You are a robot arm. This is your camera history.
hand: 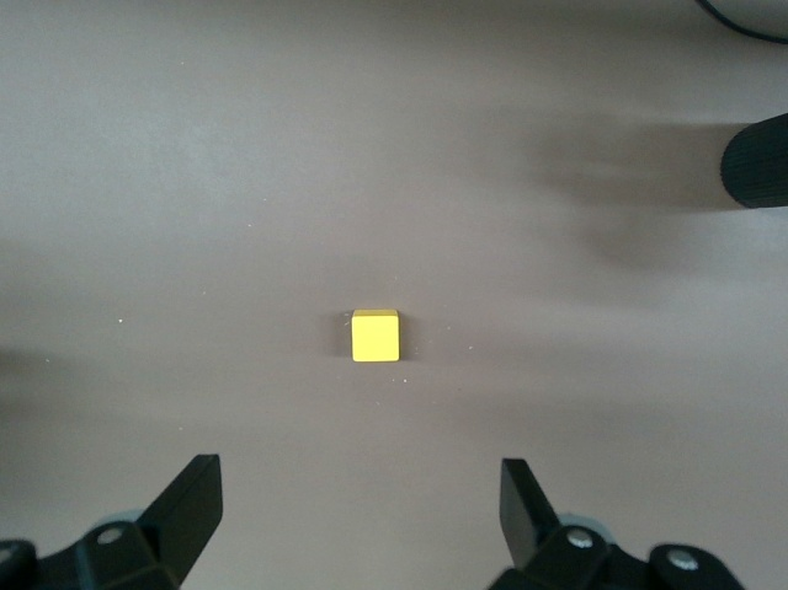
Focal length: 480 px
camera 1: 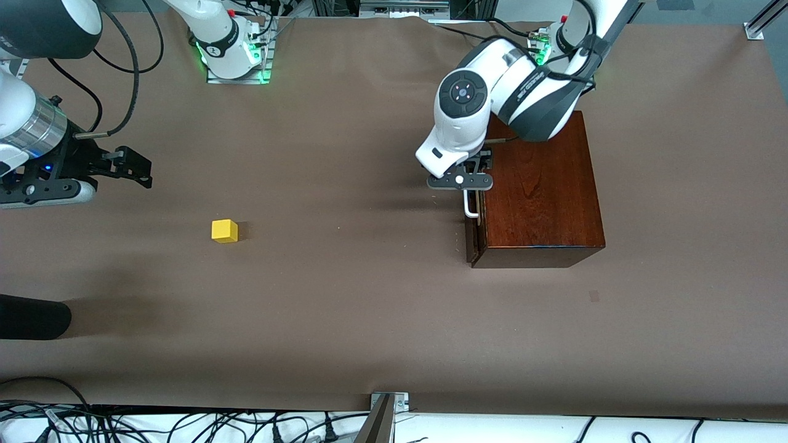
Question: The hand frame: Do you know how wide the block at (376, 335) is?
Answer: Close to 0.051 metres.

